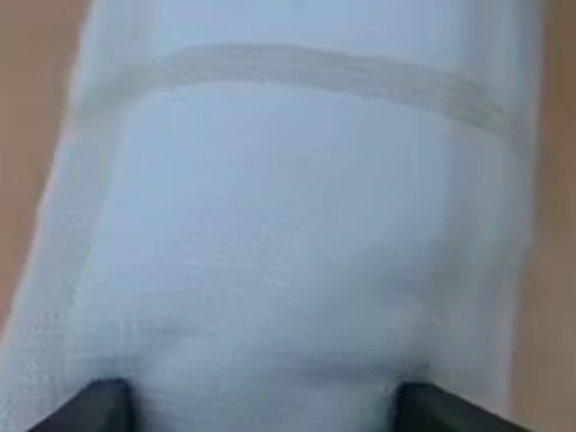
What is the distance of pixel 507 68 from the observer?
0.135m

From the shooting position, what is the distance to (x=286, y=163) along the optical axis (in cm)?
11.8

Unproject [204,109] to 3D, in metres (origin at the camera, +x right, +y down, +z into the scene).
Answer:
(-0.012, -0.015, 0.121)

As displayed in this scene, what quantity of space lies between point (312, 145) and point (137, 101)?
2.7cm

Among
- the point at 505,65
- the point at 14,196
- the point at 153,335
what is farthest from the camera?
the point at 14,196

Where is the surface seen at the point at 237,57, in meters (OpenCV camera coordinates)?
(-0.008, -0.023, 0.124)

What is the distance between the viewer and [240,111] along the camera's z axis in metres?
0.121

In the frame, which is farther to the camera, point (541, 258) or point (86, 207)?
point (541, 258)

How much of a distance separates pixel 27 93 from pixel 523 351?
11.1 centimetres

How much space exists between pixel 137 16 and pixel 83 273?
0.042 meters

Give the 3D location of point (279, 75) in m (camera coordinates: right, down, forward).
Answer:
(-0.002, -0.020, 0.123)

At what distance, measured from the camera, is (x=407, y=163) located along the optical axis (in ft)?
0.397

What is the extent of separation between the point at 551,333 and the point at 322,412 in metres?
0.060

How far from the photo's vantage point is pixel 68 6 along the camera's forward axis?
0.182 metres

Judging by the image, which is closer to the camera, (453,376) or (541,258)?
(453,376)

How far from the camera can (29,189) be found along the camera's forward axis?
6.50 inches

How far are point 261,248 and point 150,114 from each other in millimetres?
27

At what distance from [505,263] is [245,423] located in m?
0.047

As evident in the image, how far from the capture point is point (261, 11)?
12.7cm

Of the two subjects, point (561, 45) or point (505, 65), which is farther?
point (561, 45)

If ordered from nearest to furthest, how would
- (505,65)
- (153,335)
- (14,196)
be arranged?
(153,335) → (505,65) → (14,196)

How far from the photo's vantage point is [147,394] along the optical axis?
0.351ft

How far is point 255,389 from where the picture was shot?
107 mm
